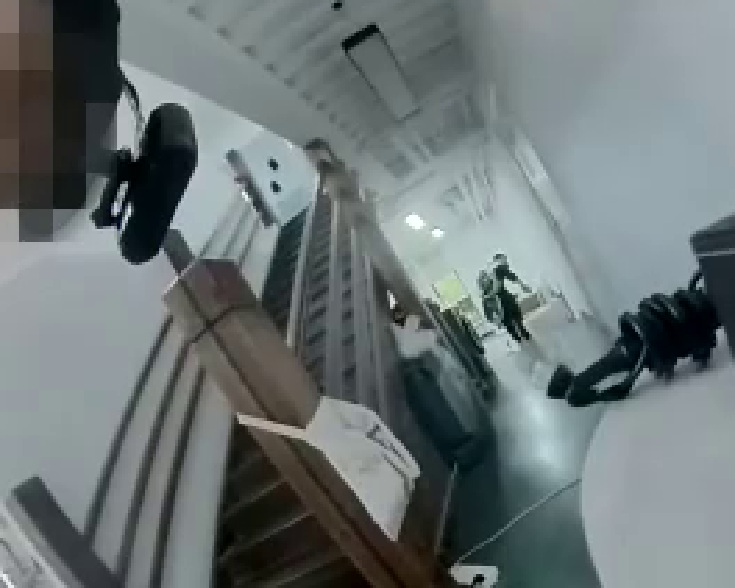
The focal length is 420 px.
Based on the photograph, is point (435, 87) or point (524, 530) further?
point (435, 87)

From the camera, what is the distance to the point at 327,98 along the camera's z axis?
327.9 cm

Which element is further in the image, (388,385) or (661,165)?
(388,385)

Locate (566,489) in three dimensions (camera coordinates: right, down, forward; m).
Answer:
(0.814, 0.780, 1.476)

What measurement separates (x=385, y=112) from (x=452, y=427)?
113.49 inches

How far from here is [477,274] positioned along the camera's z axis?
4.692m

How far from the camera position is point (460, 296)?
4.703m

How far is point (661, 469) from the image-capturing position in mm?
157

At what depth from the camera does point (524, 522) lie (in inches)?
56.23

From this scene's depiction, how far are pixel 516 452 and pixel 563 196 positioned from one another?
1.770 m

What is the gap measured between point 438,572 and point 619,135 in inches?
65.14

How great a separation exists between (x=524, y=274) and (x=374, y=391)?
127.45 inches

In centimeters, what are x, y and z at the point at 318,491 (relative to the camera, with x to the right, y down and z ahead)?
(-14.2, 48.2, 100.3)

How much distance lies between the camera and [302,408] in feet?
3.396

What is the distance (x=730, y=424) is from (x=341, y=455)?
3.049 feet

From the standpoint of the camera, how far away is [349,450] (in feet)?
3.293

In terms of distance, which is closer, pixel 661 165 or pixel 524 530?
pixel 661 165

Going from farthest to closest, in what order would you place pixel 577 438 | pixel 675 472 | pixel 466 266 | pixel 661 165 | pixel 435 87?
1. pixel 466 266
2. pixel 435 87
3. pixel 577 438
4. pixel 661 165
5. pixel 675 472

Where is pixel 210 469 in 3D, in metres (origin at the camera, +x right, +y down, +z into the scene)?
(-1.019, 1.008, 2.496)

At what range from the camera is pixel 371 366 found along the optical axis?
6.469 ft

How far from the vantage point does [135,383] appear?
2606 mm

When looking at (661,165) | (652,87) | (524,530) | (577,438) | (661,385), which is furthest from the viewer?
(577,438)

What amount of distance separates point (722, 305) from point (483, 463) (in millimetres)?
2377
